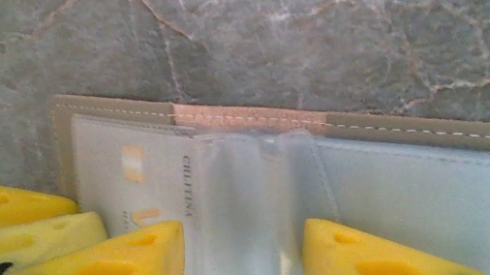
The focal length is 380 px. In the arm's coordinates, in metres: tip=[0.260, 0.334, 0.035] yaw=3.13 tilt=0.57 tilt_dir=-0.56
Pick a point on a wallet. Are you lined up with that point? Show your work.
Wallet: at (452, 190)
Where the gripper would land: (258, 222)
Offset right in the image ≈ 0.045 m
Offset up in the image ≈ 0.017 m
Image right, in the arm's axes = (cos(yaw), sin(yaw)) = (cos(3.13), sin(3.13)) = (-1.000, 0.012)
Image up, in the arm's axes = (-sin(yaw), cos(yaw)) = (-0.012, -1.000)
Move = offset right · image right + offset up · image up = 0.045 · (-1.000, 0.012) + 0.017 · (-0.012, -1.000) = (-0.045, -0.016) m
Goal = tip + move = (0.260, 0.334) + (-0.045, -0.016) = (0.215, 0.318) m
Distance to move = √((-0.045)² + (-0.016)²) = 0.048 m
Lined up (within 0.02 m)? 0.048 ≥ 0.02, so no
